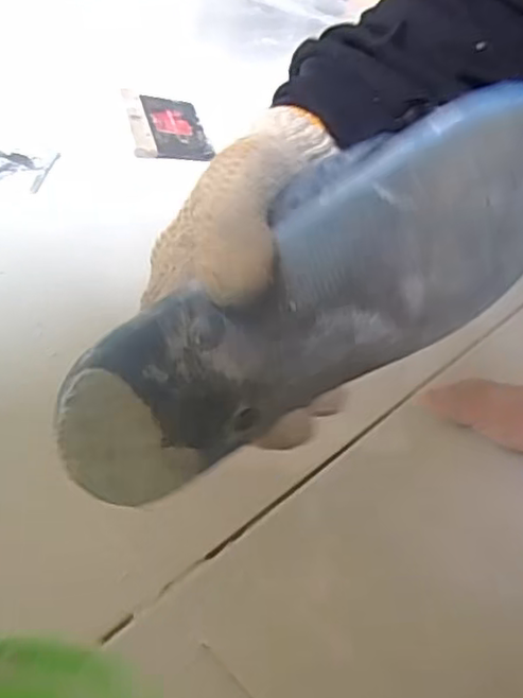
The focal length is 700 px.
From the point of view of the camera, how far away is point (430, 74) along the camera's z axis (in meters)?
0.304

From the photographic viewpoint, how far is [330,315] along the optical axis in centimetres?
29.2

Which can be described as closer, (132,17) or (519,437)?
(519,437)

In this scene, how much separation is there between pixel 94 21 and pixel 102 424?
1.529m

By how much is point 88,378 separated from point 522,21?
0.790 feet

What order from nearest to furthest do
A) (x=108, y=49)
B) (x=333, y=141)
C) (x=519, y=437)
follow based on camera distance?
(x=333, y=141) → (x=519, y=437) → (x=108, y=49)

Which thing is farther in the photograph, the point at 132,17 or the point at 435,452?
the point at 132,17

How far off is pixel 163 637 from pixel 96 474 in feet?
0.599

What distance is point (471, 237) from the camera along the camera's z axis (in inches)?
11.79

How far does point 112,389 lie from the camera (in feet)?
0.820

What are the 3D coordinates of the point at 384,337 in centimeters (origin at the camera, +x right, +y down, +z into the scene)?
(5.3, -0.6, 31.4)

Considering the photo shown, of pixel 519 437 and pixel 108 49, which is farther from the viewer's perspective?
pixel 108 49

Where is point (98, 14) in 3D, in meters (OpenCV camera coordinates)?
(-0.383, -0.788, 1.526)

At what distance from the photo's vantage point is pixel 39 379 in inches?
20.46

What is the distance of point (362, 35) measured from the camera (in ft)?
1.020

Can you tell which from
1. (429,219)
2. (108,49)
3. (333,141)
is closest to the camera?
(429,219)

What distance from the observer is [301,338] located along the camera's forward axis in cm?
29.0

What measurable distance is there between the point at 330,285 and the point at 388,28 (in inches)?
4.92

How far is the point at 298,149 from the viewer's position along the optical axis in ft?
0.999

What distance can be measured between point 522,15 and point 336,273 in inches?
5.67

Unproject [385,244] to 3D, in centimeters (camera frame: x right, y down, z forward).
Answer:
(4.9, -4.3, 28.2)

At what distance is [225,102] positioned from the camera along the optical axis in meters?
1.608

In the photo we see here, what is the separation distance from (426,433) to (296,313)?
33.2 cm
